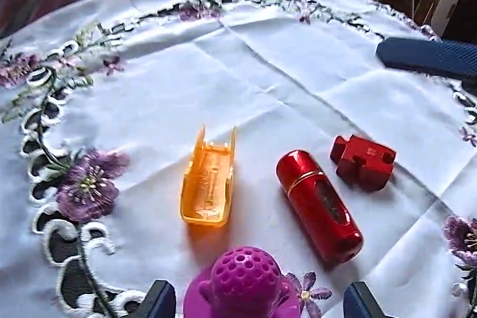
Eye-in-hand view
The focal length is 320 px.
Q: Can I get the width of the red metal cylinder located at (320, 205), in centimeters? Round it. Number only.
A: 3
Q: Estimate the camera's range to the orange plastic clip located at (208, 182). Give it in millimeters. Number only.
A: 183
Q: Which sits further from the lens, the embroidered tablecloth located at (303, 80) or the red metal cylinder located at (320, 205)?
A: embroidered tablecloth
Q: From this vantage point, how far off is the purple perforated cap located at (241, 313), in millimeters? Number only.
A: 118
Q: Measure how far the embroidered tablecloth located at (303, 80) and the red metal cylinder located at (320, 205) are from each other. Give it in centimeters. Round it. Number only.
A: 16
